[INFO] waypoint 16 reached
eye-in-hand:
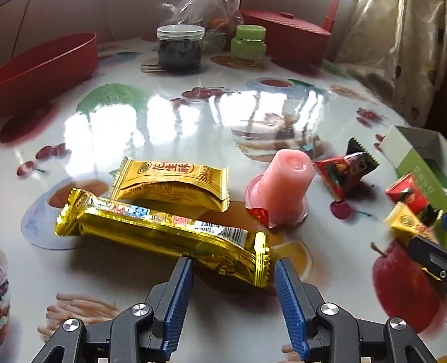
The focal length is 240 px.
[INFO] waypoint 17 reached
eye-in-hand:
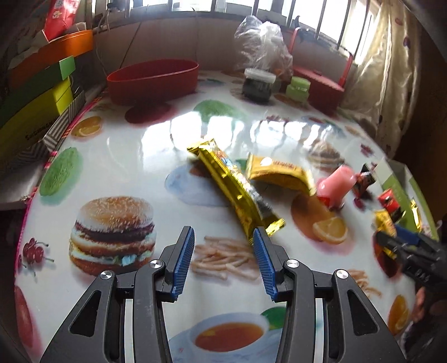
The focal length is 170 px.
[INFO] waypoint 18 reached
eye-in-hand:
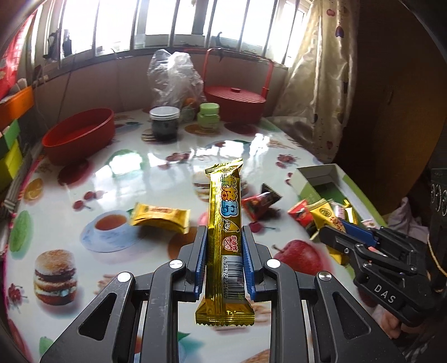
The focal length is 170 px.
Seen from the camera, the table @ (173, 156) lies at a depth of 33 cm.
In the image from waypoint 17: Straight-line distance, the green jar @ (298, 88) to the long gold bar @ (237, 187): 35 cm.
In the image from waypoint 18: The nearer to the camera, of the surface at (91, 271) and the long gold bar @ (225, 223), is the long gold bar @ (225, 223).
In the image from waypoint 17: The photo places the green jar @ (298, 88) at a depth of 34 cm.
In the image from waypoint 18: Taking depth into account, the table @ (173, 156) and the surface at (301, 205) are 25 cm apart.
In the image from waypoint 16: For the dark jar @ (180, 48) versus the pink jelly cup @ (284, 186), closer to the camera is the pink jelly cup.
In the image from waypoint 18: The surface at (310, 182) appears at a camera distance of 33 cm.
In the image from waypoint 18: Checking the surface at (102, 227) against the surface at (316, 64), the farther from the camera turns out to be the surface at (316, 64).
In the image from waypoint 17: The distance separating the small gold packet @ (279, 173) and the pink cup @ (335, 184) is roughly 7 cm.
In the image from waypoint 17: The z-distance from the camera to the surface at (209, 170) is 19 cm.
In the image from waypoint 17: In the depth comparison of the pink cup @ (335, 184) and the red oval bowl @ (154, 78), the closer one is the pink cup.
